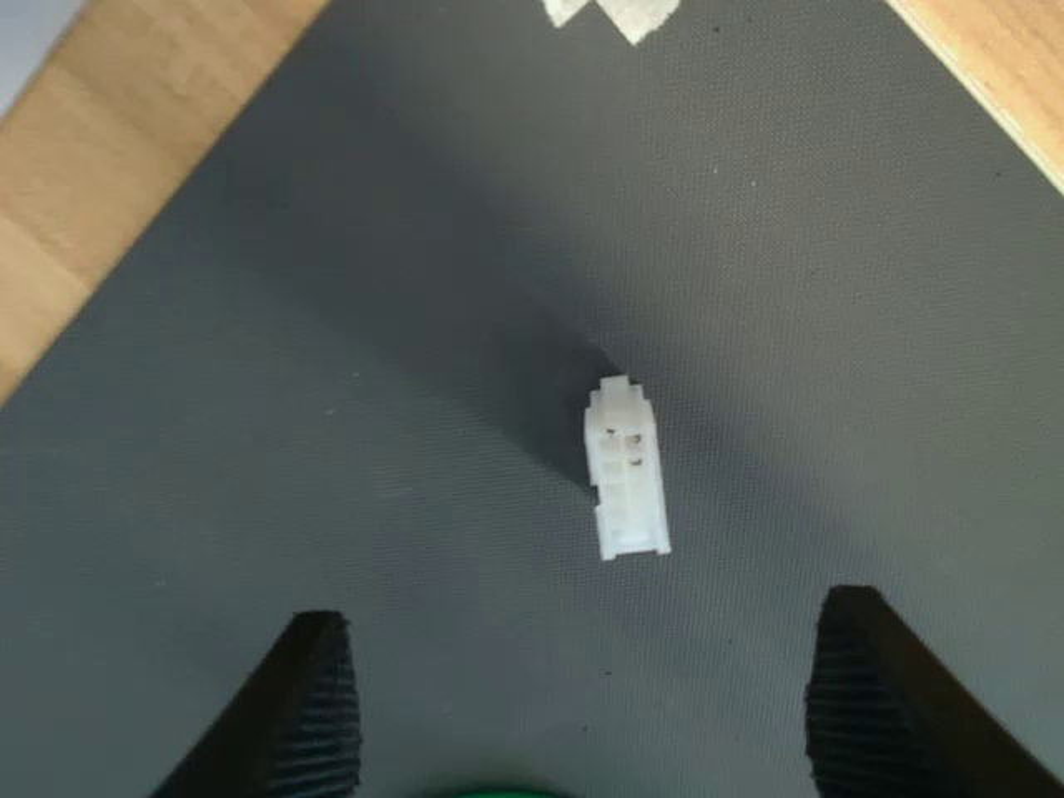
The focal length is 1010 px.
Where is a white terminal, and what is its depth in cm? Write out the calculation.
Location: (619, 419)
Endpoints: (613, 376), (635, 553)
Apparent size = √((635 − 613)² + (553 − 376)²) = 178 px
True size ≈ 3.3 cm
Distance = focal length × true size ÷ apparent size = 1010 × 3.3 ÷ 178 = 18.7 cm
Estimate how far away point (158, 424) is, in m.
0.194
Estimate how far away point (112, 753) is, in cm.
21.3
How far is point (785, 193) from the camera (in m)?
0.182
